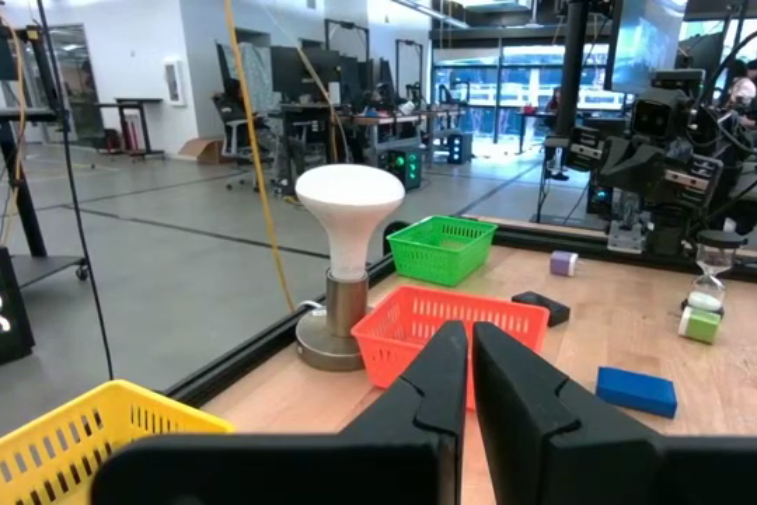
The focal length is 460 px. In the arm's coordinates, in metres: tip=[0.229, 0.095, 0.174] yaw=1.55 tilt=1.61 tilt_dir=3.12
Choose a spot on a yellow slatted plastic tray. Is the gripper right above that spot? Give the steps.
Yellow slatted plastic tray: pixel (35, 467)
Going straight down, the gripper lands: below the image
Offset right in the image ≈ -0.240 m
Offset up in the image ≈ 0.116 m
Image right, in the arm's axes = (cos(yaw), sin(yaw)) = (cos(1.55), sin(1.55)) = (0.021, 1.000)
Image up, in the arm's axes = (-sin(yaw), cos(yaw)) = (-1.000, 0.021)
Move = offset right × image right + offset up × image up = -0.240 × (0.021, 1.000) + 0.116 × (-1.000, 0.021) = (-0.121, -0.238) m
Goal = tip + move = (0.229, 0.095) + (-0.121, -0.238) = (0.108, -0.143) m
Distance to move = √((-0.121)² + (-0.238)²) = 0.267 m
Lined up (within 0.02 m)? 0.267 ≥ 0.02, so no
